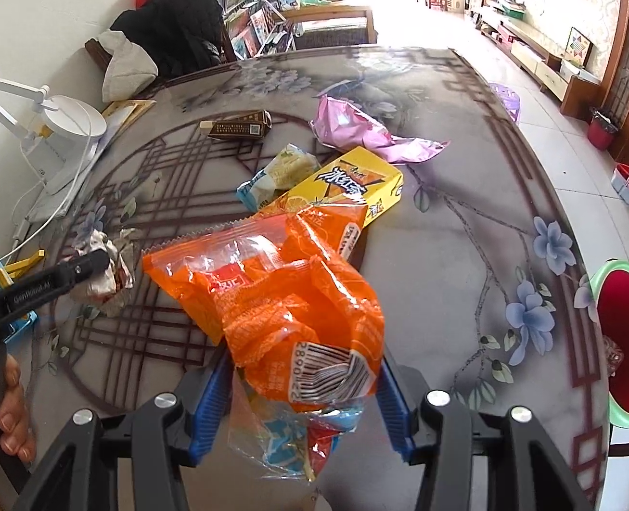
between the spot at pixel column 465, row 258 and the spot at pixel column 417, row 401 which is further from camera
The spot at pixel column 465, row 258.
Compare the depth of the spot at pixel column 320, row 25 and the spot at pixel column 220, row 451; which is closer to the camera?
The spot at pixel column 220, row 451.
Depth check: is the spot at pixel column 327, row 414 in front of the spot at pixel column 517, row 369 from the camera's point of view? Yes or no?
Yes.
How much distance separates the camera from the spot at pixel column 295, row 505?
154 millimeters.
If I drew a straight line from the spot at pixel column 417, row 401 to the spot at pixel column 327, row 414, how long would it be?
37 millimeters.
Compute the norm of the vector from the spot at pixel column 220, row 451 to the spot at pixel column 295, row 505.
71 millimeters.
